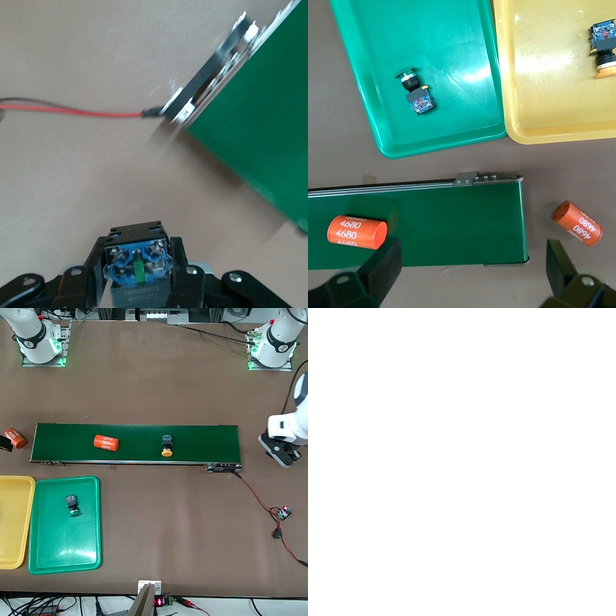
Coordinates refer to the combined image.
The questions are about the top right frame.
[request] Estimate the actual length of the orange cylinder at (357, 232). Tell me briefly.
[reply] I'd put the orange cylinder at (357, 232) at 100 millimeters.
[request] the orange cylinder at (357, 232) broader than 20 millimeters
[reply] Yes
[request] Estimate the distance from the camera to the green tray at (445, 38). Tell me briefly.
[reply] Roughly 418 millimeters from the viewpoint.
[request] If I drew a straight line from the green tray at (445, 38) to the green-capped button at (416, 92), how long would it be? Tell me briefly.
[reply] Somewhere around 103 millimeters.
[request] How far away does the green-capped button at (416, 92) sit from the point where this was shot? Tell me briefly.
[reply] 417 millimeters, roughly.
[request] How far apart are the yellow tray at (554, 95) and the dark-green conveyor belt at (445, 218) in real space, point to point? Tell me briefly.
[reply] Best guess: 281 millimeters.
